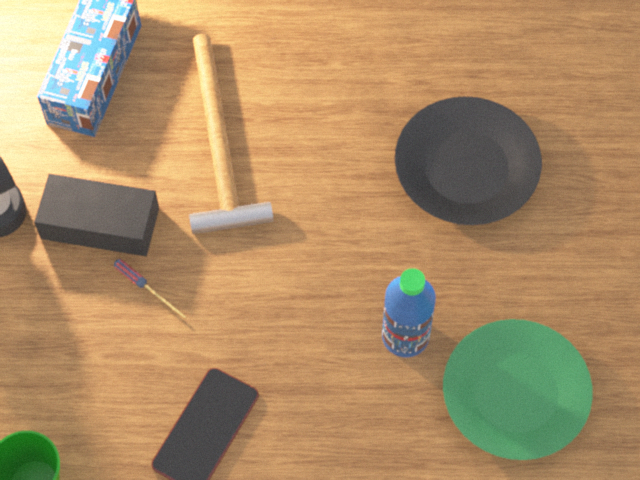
### Is the separation between the phone at [205, 427] and the camera under 1.4 meters?
no

### What is the depth value of the plate at [517, 389]?
1.90 meters

### Compute the norm of the vector from the plate at [517, 389] to the screwdriver at [140, 281].
0.51 meters

### Checking: how far is the bottle at [408, 314] from my camera right now?
1.81 meters

### How far off is the screwdriver at [140, 281] from whoever took this picture?
1.96 meters

